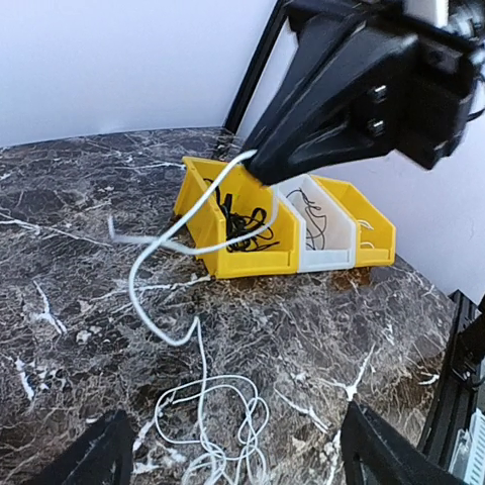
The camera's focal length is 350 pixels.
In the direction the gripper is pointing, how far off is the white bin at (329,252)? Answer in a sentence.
The white bin at (329,252) lies ahead of the gripper tips, along the gripper axis, by 37.3 centimeters.
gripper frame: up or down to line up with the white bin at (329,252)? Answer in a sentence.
For pointing at the white bin at (329,252), the required vertical shift in the tool frame is down.
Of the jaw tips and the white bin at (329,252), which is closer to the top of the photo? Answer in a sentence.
The white bin at (329,252) is closer to the top edge than the jaw tips.
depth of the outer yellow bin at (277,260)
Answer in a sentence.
Seen from the camera, the outer yellow bin at (277,260) lies at a depth of 42.8 centimeters.
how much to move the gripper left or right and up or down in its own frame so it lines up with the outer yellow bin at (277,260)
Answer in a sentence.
To center the outer yellow bin at (277,260) on the tool axis, the gripper moves 5.5 centimeters right and 10.5 centimeters down.
